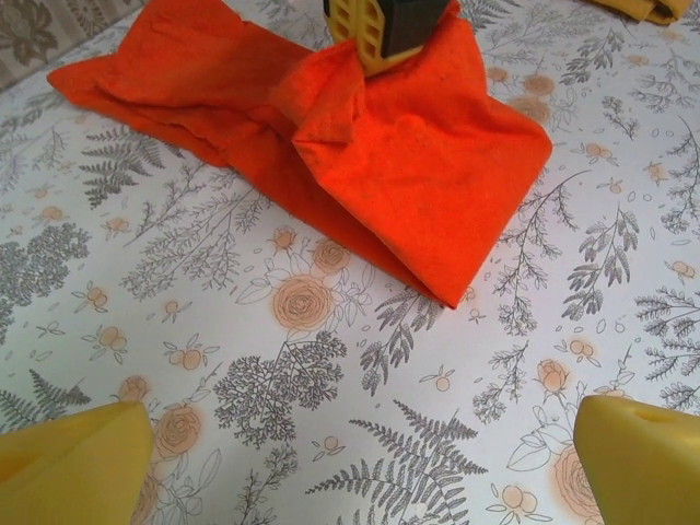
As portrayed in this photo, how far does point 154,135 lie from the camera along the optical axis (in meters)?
0.37

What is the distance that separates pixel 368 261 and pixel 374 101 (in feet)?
0.35

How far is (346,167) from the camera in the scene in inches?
10.28

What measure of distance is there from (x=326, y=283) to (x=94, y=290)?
0.536 ft

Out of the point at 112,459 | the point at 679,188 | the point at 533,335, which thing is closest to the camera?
the point at 112,459

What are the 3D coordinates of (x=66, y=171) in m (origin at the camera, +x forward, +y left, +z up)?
(0.358, 0.244, 0.078)

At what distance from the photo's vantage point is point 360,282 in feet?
0.95

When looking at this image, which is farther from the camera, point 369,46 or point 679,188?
point 679,188

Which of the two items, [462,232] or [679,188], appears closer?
[462,232]

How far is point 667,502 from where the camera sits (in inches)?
2.67

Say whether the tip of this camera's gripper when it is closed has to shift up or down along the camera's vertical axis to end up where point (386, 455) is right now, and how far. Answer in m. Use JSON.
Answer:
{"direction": "down", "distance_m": 0.072}

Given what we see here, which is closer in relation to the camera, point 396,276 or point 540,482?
point 540,482

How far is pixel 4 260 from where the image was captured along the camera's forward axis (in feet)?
1.02

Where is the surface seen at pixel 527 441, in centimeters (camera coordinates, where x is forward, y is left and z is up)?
(23.4, -9.6, -9.9)

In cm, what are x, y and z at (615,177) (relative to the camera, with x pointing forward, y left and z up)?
(32.9, -20.4, 6.7)

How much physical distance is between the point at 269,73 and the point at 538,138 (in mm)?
241

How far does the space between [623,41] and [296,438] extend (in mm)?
475

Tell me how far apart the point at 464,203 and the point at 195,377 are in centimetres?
20.4

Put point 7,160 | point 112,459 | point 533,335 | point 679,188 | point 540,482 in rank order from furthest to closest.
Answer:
point 7,160
point 679,188
point 533,335
point 540,482
point 112,459

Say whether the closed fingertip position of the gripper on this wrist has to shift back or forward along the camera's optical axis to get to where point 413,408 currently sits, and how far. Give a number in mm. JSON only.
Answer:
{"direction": "forward", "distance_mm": 152}

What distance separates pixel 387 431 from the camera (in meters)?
0.24

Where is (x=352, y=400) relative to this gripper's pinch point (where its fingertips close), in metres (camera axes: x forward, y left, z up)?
(0.156, 0.002, -0.047)

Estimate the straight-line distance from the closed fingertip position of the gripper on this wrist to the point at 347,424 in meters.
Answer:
0.16

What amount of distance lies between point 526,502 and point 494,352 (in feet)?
0.27

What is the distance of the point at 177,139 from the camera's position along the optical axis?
0.36 metres

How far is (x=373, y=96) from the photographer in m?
0.27

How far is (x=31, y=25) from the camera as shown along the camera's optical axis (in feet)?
1.46
